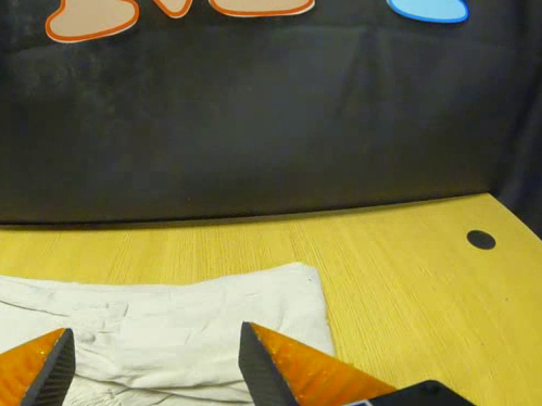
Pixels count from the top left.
- the trousers located at <150, 332> to the table located at <432, 311> straight line: 33.7 cm
- lens-to-table located at <432, 311> distance: 39.1 cm
- measured depth of the trousers located at <150, 332>: 30.2 cm
